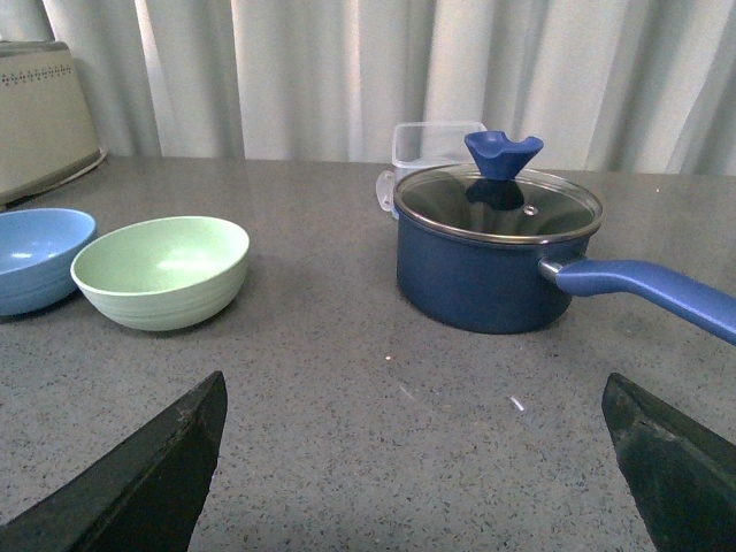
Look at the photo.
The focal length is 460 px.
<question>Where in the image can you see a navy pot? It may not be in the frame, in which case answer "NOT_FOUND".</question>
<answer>(x=496, y=257)</answer>
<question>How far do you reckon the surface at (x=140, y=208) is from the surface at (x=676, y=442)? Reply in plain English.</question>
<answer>roughly 64.5 cm</answer>
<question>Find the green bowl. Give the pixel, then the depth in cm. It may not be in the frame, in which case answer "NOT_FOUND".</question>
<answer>(x=163, y=270), 42.5 cm</answer>
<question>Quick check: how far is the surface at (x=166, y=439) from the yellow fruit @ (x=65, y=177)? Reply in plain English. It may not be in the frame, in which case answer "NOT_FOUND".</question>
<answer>NOT_FOUND</answer>
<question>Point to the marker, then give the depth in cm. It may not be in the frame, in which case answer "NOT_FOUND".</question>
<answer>NOT_FOUND</answer>
